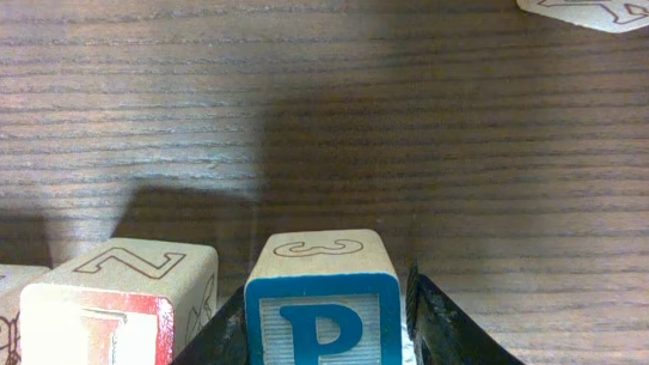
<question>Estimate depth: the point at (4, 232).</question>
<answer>The camera is 0.10 m from the point at (4, 232).</answer>
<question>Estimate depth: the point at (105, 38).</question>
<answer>The camera is 0.10 m from the point at (105, 38).</answer>
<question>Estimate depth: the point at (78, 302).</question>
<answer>The camera is 0.07 m from the point at (78, 302).</answer>
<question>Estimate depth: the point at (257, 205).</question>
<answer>The camera is 0.10 m from the point at (257, 205).</answer>
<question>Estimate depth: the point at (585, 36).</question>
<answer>The camera is 0.09 m from the point at (585, 36).</answer>
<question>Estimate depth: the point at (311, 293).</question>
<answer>The camera is 0.07 m from the point at (311, 293).</answer>
